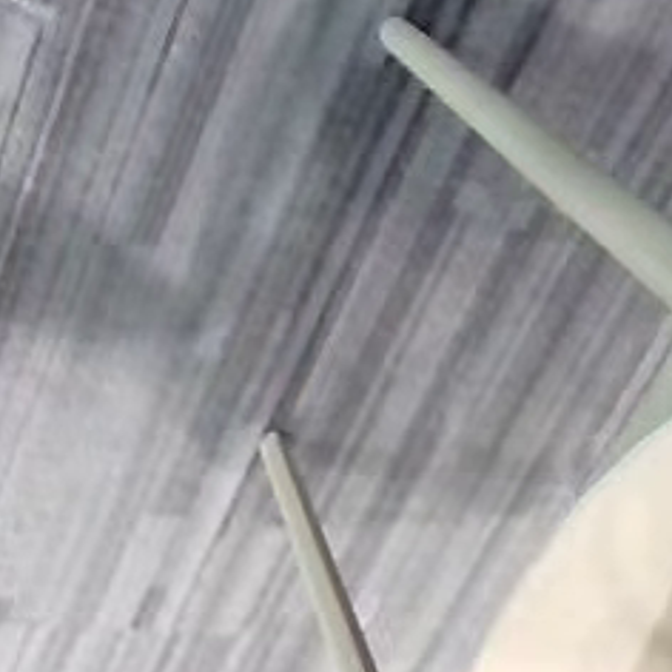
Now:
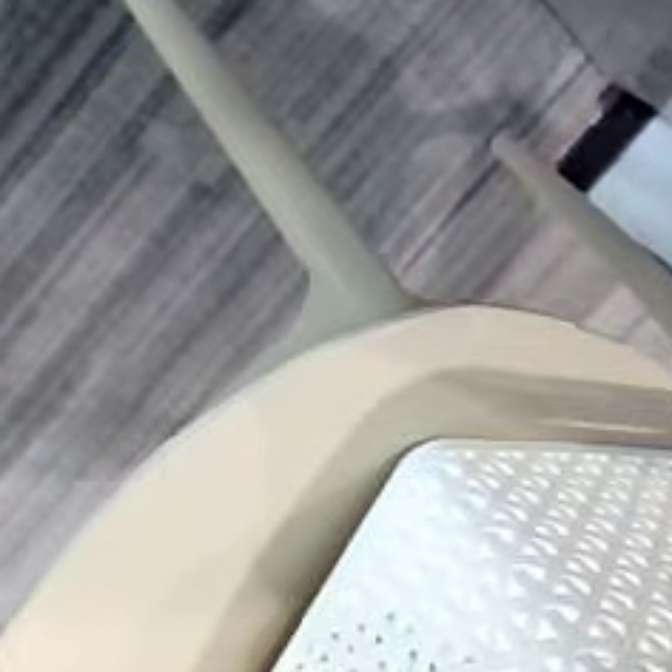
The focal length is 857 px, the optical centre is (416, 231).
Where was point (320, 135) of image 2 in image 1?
[620, 158]
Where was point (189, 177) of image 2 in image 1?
[503, 228]
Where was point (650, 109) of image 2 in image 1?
out of view
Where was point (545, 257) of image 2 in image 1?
out of view
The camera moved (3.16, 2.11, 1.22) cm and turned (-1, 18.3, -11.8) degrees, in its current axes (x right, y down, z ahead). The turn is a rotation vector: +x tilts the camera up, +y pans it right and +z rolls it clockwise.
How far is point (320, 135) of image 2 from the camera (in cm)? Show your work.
In image 1: (620, 158)
Lens distortion: small
Without the rotation = (620, 158) rotated by (1, -18.3, 11.8) degrees = (356, 159)
Shift in x = 356 - 320 = 36 px
Pixels from centre = 356 - 416 = -60 px
Depth = (focal length × move right - pixels from centre × move ahead) / shift = (857 × 3.16 - (-60) × 1.22) / 36 = (2708.12 - (-73.2)) / 36 = 2781.32 / 36 = 77.3 cm
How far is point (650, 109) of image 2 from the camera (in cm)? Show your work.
In image 1: out of view, so can't triangulate
Estimated depth ≈ 88.6 cm
